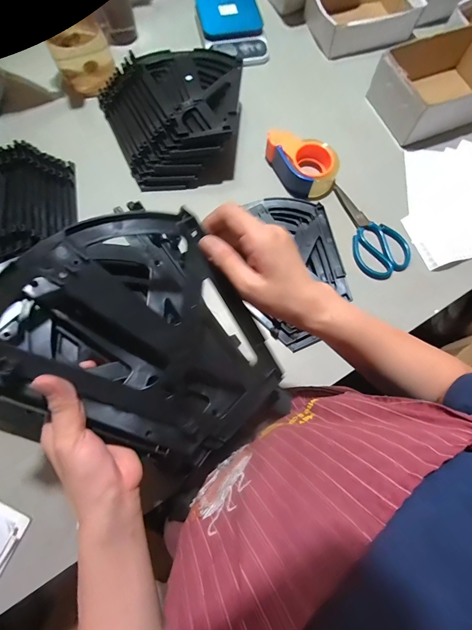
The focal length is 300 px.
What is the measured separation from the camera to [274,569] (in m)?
0.172

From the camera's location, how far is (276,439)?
27.0 cm

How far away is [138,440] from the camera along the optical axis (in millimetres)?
291

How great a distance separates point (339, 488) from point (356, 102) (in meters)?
0.834

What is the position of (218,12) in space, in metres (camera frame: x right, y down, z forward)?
(-0.039, -0.714, 0.748)

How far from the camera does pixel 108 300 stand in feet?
0.907

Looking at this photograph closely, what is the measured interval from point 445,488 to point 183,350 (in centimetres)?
22.8

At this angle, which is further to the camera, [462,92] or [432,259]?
[462,92]

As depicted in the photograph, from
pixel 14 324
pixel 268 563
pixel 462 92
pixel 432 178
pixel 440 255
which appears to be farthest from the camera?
pixel 462 92

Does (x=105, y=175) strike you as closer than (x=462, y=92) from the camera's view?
Yes

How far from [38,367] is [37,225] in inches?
15.12

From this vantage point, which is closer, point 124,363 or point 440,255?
point 124,363

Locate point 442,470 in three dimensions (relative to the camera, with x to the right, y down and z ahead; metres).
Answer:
(0.116, 0.088, 0.164)

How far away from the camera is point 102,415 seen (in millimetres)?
281

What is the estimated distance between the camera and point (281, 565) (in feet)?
0.565

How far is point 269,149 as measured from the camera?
62.4 cm

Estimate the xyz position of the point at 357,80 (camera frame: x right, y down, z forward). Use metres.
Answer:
(0.283, -0.539, 0.715)

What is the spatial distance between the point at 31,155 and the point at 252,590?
2.377 feet

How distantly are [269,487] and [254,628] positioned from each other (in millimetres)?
82

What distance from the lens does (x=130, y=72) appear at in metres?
0.633

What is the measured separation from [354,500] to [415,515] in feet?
0.109

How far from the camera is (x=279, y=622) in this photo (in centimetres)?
14.9

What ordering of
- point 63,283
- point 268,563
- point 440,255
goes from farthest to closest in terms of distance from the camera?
point 440,255 → point 63,283 → point 268,563
